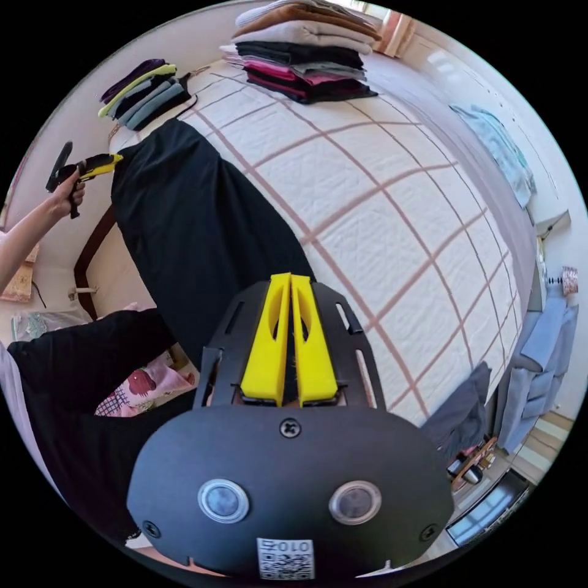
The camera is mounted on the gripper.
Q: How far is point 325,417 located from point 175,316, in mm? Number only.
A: 267
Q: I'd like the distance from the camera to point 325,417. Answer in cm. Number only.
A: 4.8
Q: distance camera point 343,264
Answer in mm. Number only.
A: 243
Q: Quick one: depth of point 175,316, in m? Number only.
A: 0.229
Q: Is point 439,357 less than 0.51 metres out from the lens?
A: yes
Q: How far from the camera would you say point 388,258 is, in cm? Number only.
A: 24.7
